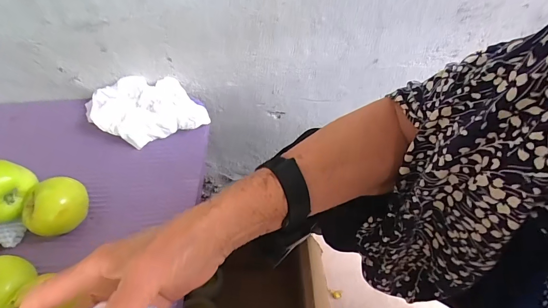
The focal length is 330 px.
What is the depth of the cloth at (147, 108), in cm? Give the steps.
Edge pixels: (89, 121), (183, 87)
Actual size ≈ 13.6 cm
Apparent size = √((183 - 89)² + (121 - 87)²) = 100 px
Distance = focal length · actual size / apparent size = 330 · 13.6 / 100 = 44.9 cm
